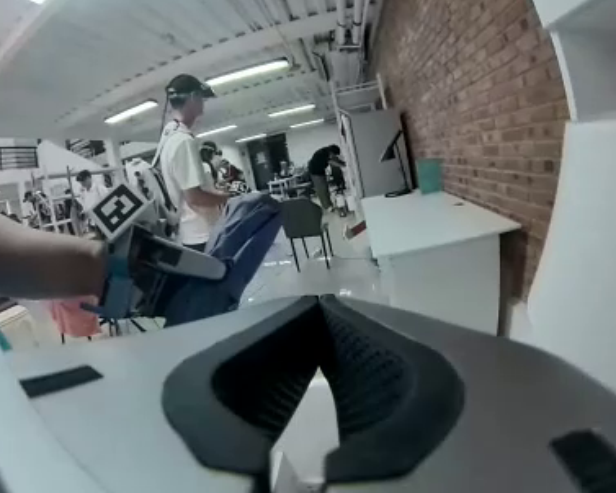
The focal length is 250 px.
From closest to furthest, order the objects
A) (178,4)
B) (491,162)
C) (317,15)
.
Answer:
(491,162) < (178,4) < (317,15)

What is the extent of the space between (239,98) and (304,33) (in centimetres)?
174.8

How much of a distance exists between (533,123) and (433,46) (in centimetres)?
88.5

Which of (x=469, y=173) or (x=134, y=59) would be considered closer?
(x=469, y=173)

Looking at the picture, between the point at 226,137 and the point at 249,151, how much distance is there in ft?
1.62

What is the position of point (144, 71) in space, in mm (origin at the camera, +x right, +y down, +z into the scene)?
(-2418, -2351, 2572)

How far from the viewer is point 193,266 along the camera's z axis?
26.7cm

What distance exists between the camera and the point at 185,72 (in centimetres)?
262.6

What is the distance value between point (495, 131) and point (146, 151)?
6.22 meters

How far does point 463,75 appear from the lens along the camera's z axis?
2.898 ft

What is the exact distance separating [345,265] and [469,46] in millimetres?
2234

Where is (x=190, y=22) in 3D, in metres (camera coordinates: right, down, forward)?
(-1.339, -2.322, 1.807)

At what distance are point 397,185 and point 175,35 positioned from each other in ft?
9.97

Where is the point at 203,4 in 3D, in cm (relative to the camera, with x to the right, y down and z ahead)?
(-109.1, -228.5, 156.5)

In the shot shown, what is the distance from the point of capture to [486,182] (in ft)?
3.36

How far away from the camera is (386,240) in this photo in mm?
1050

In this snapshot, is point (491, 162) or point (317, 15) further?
point (317, 15)

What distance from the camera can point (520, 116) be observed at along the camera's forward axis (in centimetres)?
63.0

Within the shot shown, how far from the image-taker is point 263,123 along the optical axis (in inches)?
149.61

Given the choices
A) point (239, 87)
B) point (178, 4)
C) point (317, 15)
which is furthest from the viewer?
point (239, 87)

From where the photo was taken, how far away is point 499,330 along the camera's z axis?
1130mm

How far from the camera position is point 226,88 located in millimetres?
3423

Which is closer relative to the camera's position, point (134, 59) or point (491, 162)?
point (491, 162)
